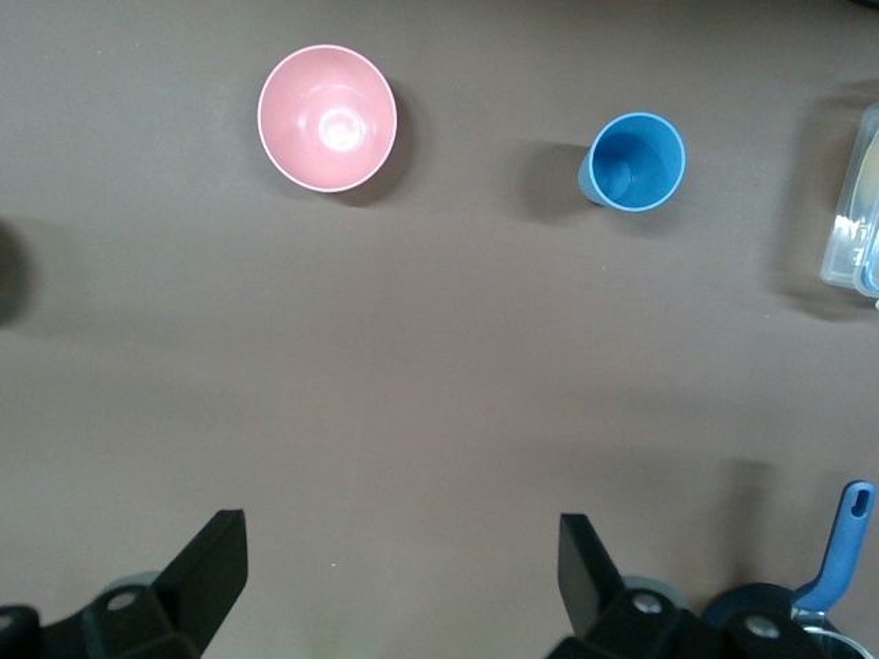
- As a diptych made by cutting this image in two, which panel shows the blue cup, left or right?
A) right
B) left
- A
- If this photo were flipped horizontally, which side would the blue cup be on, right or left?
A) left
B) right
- A
